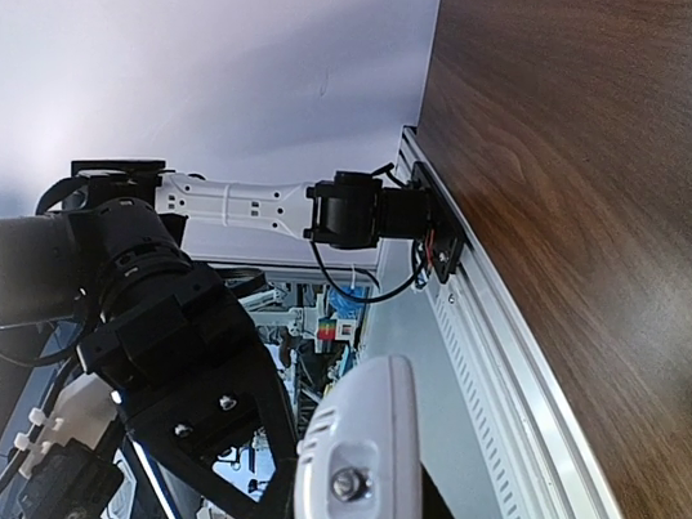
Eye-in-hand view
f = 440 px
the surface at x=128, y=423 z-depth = 144 mm
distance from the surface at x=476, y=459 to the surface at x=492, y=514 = 60 mm
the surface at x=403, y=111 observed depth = 648 mm
